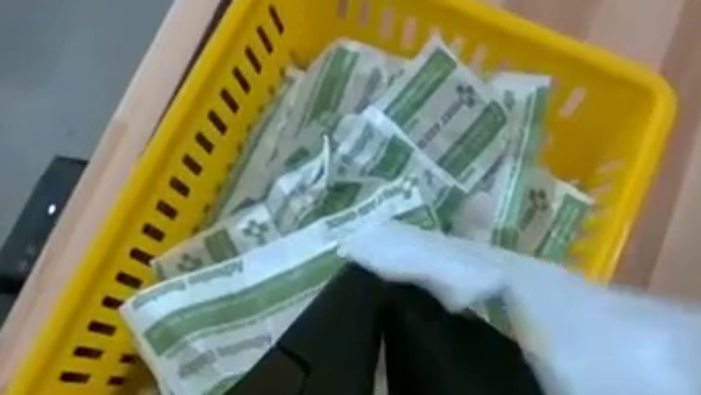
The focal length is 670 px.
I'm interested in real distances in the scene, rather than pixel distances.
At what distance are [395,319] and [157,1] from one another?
119.2 cm

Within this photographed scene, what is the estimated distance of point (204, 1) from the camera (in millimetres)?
238

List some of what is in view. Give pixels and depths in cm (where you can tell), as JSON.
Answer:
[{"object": "yellow bin", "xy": [212, 101], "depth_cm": 17.6}, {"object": "white packet", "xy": [599, 326]}]

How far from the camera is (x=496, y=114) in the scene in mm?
174

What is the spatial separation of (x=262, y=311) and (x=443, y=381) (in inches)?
3.76

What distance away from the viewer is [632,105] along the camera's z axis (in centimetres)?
16.8

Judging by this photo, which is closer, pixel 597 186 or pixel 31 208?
pixel 597 186

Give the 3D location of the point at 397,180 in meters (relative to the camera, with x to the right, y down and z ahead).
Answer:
(0.012, -0.004, 0.168)

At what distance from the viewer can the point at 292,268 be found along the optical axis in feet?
0.546

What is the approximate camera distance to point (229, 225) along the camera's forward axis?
0.172 metres

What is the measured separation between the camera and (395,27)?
183 mm

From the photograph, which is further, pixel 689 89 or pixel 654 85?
pixel 689 89

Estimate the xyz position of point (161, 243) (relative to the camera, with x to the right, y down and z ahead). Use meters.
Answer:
(-0.051, 0.012, 0.178)

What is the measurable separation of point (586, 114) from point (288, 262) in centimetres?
8.7

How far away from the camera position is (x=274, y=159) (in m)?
0.176

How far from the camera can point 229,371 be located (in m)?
0.155

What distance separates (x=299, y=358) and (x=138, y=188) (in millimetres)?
106

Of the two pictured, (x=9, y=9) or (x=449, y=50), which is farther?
(x=9, y=9)
